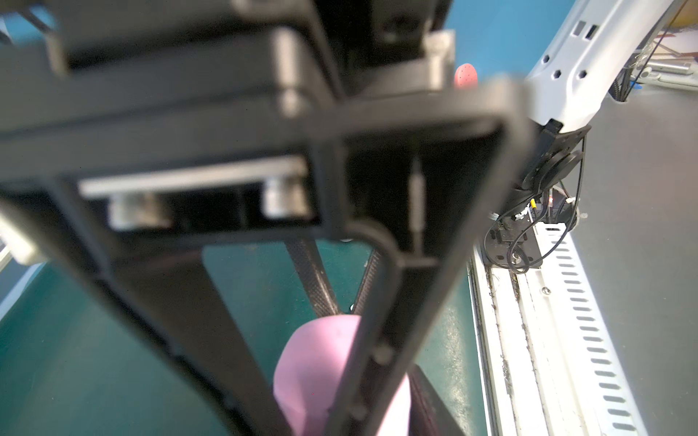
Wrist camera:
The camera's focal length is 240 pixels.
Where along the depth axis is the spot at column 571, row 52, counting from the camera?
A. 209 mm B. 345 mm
A
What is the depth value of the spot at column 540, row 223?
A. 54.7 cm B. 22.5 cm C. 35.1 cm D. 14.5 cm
C
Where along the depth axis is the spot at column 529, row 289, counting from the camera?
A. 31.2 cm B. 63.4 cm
A
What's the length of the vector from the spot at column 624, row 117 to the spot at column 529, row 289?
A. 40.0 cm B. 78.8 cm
A
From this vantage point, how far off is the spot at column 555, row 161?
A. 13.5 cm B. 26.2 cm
B
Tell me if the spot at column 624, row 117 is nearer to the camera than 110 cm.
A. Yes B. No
A
